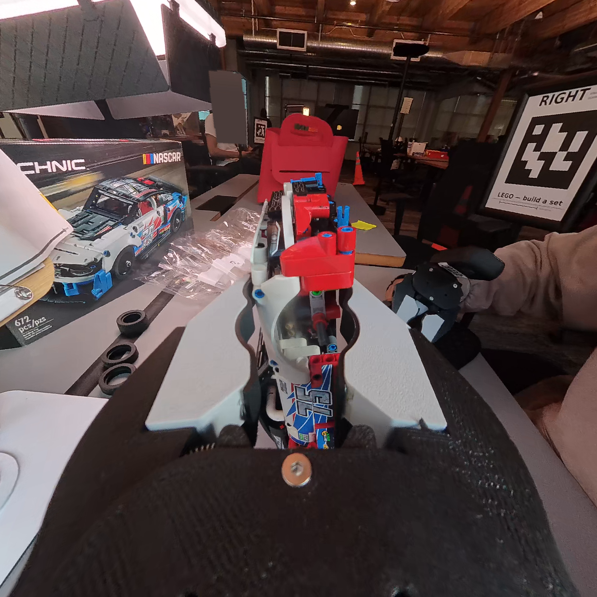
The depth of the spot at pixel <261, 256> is 11.7 centimeters.
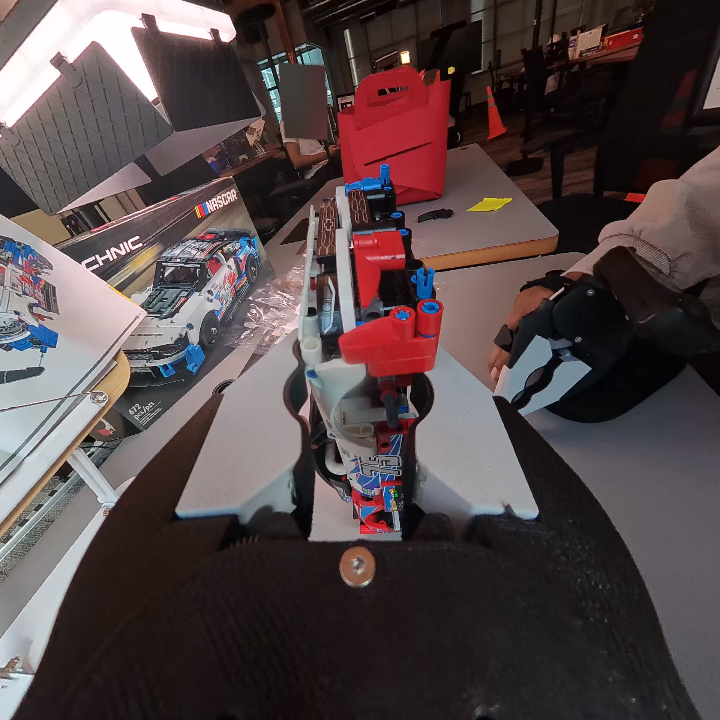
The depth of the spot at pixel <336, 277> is 12.0 centimeters.
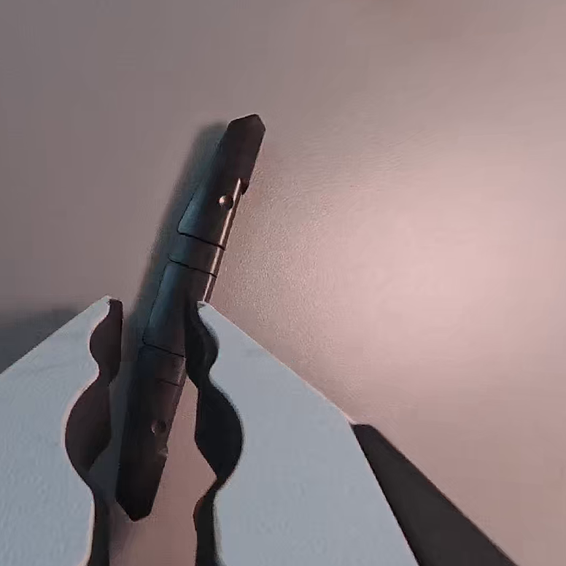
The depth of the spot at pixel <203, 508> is 16.1 centimeters.
